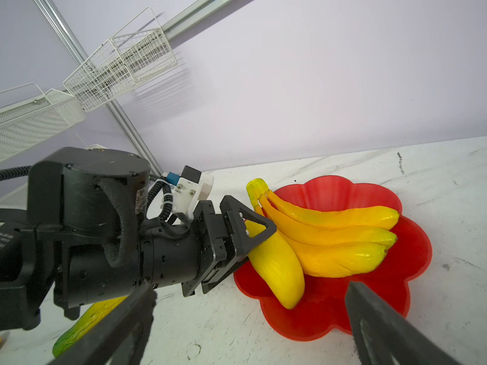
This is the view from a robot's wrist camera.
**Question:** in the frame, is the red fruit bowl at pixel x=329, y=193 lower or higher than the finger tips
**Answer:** In the frame, the red fruit bowl at pixel x=329, y=193 appears higher than the finger tips.

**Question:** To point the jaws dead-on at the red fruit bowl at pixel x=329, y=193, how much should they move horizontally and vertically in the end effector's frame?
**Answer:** Move 15.2 centimetres right and 10.5 centimetres down.

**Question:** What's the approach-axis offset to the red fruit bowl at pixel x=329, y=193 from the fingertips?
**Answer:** Roughly 25.6 centimetres.

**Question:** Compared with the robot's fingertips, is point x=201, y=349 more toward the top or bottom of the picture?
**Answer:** Point x=201, y=349 is closer to the bottom edge than the robot's fingertips.

